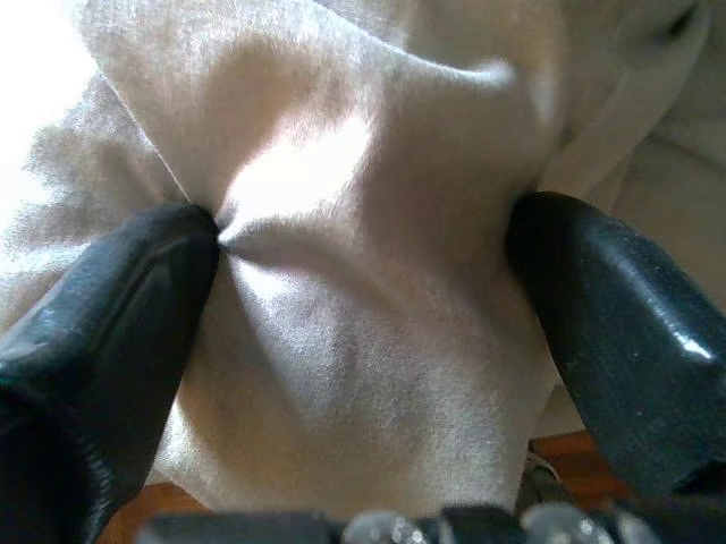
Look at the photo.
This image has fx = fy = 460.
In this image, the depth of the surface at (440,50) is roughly 7.6 centimetres.
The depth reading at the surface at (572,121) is 8.7 centimetres.
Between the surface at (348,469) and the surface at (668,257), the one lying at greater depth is the surface at (348,469).
